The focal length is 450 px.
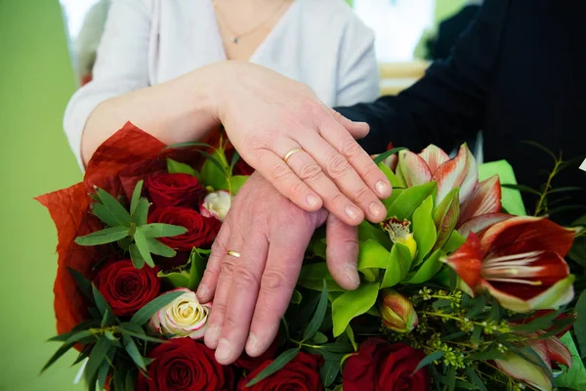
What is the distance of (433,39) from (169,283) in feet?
7.09

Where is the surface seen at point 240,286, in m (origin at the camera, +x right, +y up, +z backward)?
(-0.05, -0.09, -0.45)

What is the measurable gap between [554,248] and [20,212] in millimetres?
825

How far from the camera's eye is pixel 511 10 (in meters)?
0.88

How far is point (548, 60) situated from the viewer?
2.69ft

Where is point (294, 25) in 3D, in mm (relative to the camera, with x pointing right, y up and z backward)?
(3, 352, -941)

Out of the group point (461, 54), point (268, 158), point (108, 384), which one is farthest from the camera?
point (461, 54)

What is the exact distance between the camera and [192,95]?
608mm

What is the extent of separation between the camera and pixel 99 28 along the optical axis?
3.01 feet

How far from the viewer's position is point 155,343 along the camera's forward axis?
43 cm

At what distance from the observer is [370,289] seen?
423 mm

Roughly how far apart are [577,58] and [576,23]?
6 centimetres

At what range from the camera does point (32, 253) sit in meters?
0.83

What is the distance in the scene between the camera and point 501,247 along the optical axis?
0.37m

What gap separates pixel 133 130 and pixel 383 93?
1.25m

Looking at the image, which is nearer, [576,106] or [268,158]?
[268,158]

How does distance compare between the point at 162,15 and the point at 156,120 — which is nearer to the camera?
the point at 156,120

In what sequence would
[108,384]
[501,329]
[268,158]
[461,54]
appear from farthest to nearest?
[461,54]
[268,158]
[108,384]
[501,329]

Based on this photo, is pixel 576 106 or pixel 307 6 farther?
pixel 307 6

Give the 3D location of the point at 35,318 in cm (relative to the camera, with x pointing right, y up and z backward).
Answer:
(-47, -22, -83)

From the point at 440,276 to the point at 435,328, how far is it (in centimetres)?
5

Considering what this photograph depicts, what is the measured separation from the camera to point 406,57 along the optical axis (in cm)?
269

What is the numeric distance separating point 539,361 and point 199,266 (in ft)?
1.07
